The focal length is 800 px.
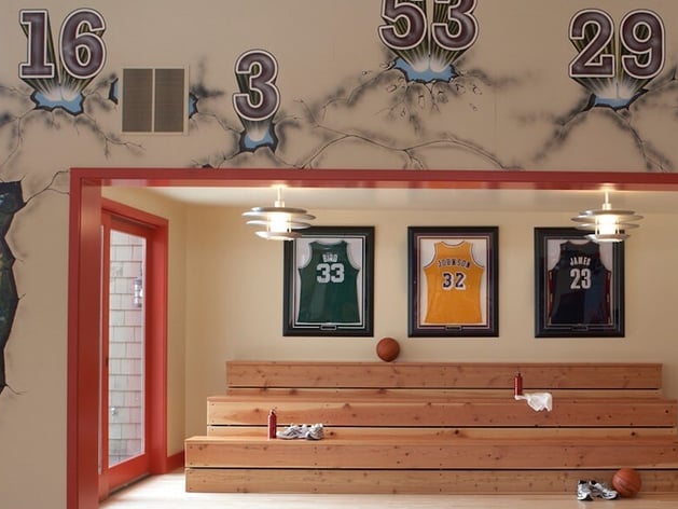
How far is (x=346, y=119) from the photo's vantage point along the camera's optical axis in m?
5.02

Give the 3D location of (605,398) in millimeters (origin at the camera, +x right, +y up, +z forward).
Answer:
(2544, -1374, 7367)

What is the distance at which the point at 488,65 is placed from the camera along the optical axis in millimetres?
4939

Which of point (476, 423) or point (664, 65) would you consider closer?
point (664, 65)

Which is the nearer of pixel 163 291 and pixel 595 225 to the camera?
pixel 595 225

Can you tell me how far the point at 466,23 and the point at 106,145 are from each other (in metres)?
2.33

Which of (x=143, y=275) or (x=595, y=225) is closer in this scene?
(x=595, y=225)

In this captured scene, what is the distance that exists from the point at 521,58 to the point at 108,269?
3.92 metres

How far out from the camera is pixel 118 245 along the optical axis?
23.9ft

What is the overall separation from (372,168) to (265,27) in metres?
1.08

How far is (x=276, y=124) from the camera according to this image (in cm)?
507

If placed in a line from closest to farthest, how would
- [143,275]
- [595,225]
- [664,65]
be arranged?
[664,65], [595,225], [143,275]

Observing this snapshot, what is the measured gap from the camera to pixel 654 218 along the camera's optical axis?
791 cm

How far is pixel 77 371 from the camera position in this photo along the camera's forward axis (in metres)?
5.12

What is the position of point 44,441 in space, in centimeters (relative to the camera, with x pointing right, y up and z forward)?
(-177, -115, 511)

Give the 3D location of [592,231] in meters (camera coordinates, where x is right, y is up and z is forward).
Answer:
(2.54, 0.24, 7.85)

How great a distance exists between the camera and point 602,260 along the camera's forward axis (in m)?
7.94

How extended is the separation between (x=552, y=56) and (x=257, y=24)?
182 centimetres

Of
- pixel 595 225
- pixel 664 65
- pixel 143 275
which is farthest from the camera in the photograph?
pixel 143 275

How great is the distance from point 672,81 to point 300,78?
2.28m

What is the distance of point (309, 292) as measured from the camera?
327 inches

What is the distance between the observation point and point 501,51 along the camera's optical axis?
494 centimetres

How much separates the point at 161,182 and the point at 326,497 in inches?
116
